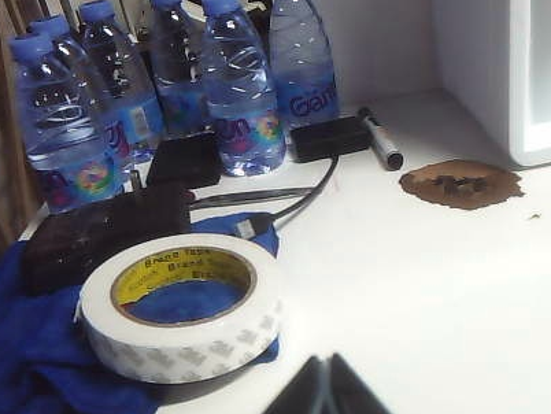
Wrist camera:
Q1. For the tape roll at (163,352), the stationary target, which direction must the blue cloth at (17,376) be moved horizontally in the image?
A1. Right

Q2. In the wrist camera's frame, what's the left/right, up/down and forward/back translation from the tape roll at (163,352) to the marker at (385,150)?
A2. Right by 14.3 cm; up by 13.7 cm; forward by 24.8 cm

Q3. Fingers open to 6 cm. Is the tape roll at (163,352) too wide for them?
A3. Yes

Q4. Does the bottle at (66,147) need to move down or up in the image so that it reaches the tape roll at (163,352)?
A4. Down

